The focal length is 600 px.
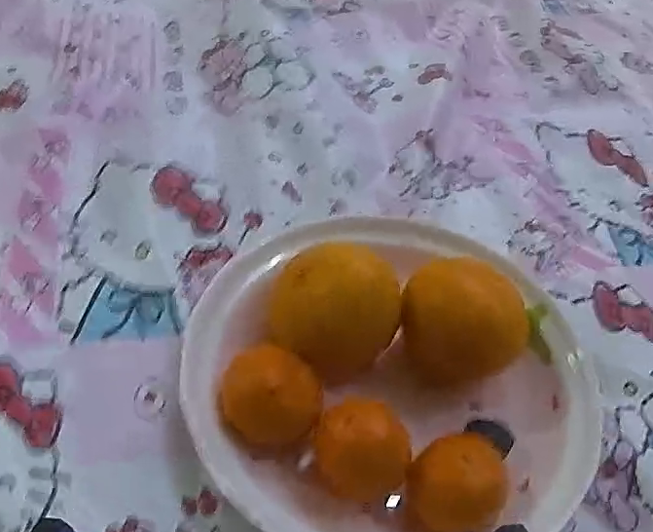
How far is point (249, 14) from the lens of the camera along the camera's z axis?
441 mm

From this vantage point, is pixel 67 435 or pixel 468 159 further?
pixel 468 159

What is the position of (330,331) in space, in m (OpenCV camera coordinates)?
(0.002, 0.028, 0.258)

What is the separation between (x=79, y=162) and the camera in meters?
0.34

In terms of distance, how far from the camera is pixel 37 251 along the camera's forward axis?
29.1 centimetres

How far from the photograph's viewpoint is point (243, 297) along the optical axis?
0.29 m

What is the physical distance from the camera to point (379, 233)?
32.8 cm

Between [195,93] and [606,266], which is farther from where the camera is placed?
[195,93]

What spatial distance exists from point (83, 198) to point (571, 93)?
385mm

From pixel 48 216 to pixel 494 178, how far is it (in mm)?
277

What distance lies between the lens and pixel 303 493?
235 mm

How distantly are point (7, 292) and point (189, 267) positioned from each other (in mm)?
95

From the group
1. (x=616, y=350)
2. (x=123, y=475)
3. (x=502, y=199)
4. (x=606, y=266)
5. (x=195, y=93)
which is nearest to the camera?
(x=123, y=475)

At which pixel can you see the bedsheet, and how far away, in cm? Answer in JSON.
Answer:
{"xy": [372, 67], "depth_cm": 46.9}

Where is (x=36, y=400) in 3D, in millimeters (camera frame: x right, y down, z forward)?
(-126, 56, 235)

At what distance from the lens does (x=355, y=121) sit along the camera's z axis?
40.6cm

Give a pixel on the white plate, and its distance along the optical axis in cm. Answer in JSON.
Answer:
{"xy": [562, 473], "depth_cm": 24.2}

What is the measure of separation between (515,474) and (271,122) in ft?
0.83

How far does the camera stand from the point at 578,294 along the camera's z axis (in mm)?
324
